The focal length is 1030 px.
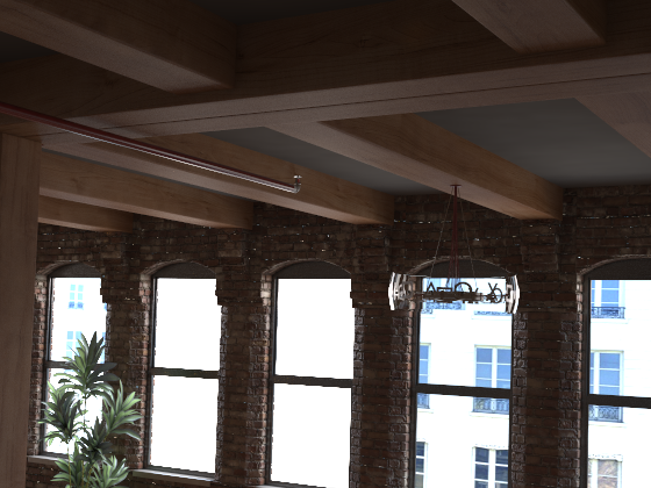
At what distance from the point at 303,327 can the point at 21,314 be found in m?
4.89

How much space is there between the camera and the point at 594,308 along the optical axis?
337 inches

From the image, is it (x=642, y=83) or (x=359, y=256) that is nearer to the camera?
(x=642, y=83)

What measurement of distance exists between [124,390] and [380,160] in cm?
554

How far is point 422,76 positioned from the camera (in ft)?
12.6

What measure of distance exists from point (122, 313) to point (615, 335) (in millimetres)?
4888

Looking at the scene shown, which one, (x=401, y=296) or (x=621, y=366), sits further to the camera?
(x=621, y=366)

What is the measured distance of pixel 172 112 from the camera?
4.50 meters

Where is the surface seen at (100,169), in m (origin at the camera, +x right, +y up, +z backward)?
(-1.75, 0.58, -7.90)

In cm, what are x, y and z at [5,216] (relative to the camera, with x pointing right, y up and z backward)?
(-160, 14, -503)

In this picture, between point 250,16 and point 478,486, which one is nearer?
point 250,16

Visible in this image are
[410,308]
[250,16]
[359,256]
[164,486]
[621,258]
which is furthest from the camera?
[164,486]

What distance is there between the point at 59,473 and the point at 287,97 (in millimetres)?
7099

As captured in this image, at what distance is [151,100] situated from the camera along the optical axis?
4432 mm

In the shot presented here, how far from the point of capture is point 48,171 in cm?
739

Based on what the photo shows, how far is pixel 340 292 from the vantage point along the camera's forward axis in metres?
9.65

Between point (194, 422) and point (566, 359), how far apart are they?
3786mm

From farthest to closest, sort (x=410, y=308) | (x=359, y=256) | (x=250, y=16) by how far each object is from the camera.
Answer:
(x=359, y=256) → (x=410, y=308) → (x=250, y=16)

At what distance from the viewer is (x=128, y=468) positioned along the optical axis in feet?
34.1

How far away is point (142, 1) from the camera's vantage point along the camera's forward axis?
145 inches

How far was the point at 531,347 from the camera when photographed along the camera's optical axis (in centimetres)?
857

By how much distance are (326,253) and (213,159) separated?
2.96m

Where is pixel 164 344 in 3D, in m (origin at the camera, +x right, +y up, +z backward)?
(-1.67, -1.04, -10.54)
